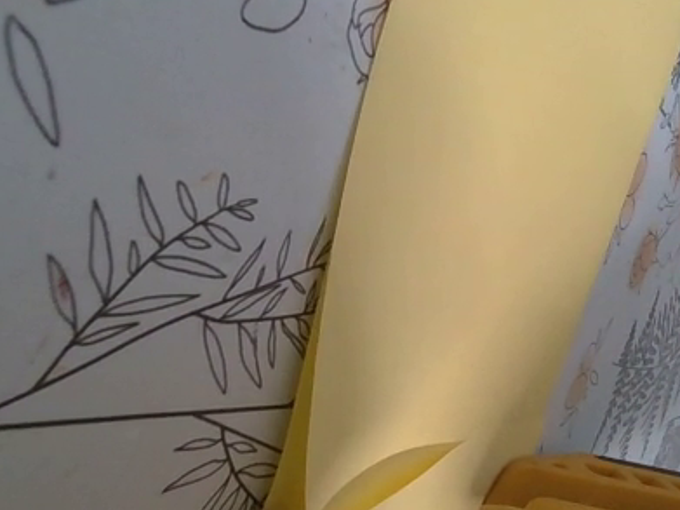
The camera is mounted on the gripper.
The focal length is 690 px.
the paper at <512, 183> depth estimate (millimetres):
116
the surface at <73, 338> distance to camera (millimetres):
62
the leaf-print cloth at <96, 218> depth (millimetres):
60
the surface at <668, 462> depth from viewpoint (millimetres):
366
